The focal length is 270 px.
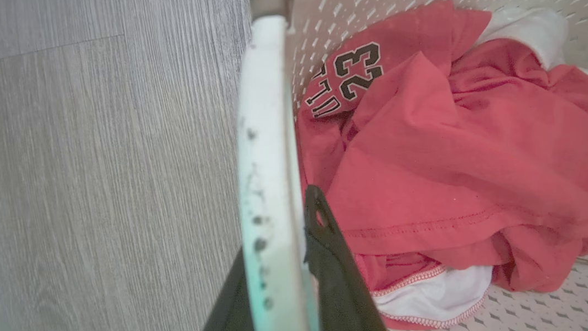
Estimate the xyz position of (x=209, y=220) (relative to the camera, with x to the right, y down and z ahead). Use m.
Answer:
(-0.075, 0.048, 0.243)

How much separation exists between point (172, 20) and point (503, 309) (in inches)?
13.78

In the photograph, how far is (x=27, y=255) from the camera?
0.237m

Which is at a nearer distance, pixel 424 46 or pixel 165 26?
pixel 424 46

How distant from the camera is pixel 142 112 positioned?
0.239 m

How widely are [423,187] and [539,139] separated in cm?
8.3

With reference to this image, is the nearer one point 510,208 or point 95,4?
point 510,208

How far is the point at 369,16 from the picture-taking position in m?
0.152

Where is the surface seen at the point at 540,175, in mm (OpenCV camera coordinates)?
(127, 5, 132)

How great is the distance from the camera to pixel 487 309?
18.2cm

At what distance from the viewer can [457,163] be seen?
0.445 feet

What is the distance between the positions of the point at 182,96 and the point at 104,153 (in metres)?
0.084

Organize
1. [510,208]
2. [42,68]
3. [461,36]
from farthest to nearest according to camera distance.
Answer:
[42,68], [461,36], [510,208]

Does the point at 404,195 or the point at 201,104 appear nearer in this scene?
the point at 404,195

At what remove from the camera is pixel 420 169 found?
14.4 centimetres

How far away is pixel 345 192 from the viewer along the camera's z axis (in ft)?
0.499

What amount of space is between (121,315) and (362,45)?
29.5cm

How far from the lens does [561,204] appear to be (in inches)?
5.24

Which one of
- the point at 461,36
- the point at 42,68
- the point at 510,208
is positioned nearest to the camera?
the point at 510,208

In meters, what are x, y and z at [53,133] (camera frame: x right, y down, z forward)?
(-0.212, -0.028, 0.236)

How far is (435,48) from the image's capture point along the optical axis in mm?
160

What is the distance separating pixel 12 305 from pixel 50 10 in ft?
0.883

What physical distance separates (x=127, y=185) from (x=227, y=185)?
3.39 inches
